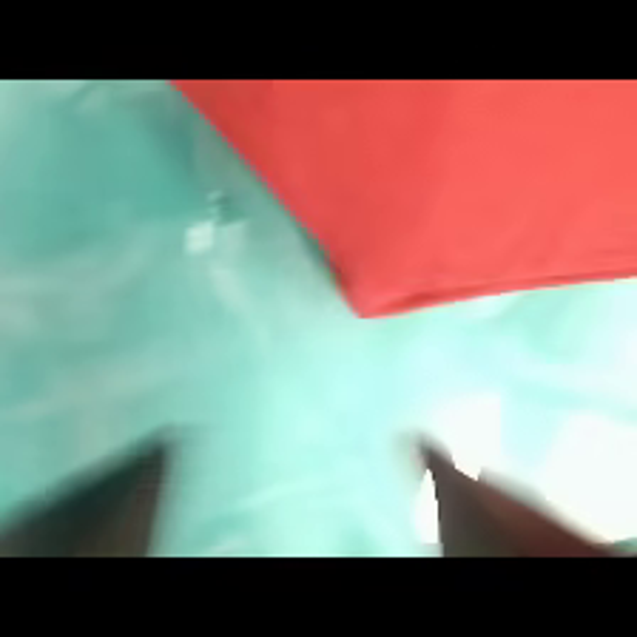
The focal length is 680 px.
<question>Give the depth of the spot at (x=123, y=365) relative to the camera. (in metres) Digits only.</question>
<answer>0.223</answer>
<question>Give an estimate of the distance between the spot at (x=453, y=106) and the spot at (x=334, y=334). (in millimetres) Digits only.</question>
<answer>88</answer>
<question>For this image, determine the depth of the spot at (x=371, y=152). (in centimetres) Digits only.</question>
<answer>21.7</answer>
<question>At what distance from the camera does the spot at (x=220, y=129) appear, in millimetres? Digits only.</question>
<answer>196</answer>
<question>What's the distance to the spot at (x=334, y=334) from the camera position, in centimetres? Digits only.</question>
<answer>25.0</answer>
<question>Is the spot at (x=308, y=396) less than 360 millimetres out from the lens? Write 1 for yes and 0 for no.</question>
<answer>1</answer>
